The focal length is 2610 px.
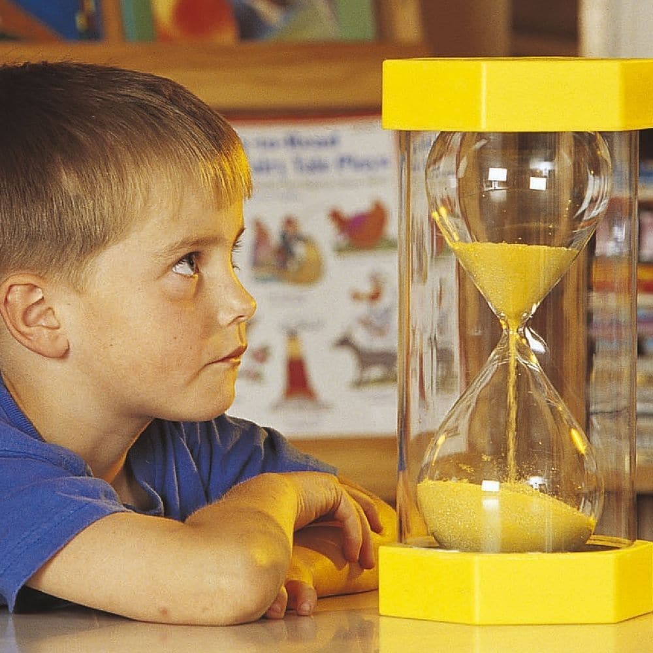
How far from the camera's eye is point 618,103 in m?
1.48

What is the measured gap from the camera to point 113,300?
5.56 ft

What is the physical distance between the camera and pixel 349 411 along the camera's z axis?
3.92 m

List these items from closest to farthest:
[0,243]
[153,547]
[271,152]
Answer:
[153,547] < [0,243] < [271,152]

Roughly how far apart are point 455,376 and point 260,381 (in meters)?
2.38

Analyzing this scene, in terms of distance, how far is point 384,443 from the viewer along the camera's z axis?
3872 mm

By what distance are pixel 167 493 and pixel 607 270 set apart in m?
0.48

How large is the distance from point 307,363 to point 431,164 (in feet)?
7.94

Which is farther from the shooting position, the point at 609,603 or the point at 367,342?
the point at 367,342

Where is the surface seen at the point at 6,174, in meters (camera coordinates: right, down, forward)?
(-0.21, -0.10, 1.72)

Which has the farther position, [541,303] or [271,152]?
[271,152]

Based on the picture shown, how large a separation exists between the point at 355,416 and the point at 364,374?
0.24 ft

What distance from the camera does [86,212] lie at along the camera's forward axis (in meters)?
1.70

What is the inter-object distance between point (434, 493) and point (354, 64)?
2.30 meters

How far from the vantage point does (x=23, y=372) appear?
1758 millimetres

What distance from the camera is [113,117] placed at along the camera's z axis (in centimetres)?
172

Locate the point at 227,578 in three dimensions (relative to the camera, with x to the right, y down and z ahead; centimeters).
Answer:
(-6, 14, 146)

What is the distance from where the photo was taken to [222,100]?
378 centimetres

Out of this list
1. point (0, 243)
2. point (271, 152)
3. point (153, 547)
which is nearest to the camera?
point (153, 547)

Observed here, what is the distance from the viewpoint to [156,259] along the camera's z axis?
167cm

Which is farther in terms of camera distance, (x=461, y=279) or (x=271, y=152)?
(x=271, y=152)

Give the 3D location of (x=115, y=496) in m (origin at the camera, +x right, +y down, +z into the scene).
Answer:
(-0.13, 0.10, 1.60)

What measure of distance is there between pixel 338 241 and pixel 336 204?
6 cm
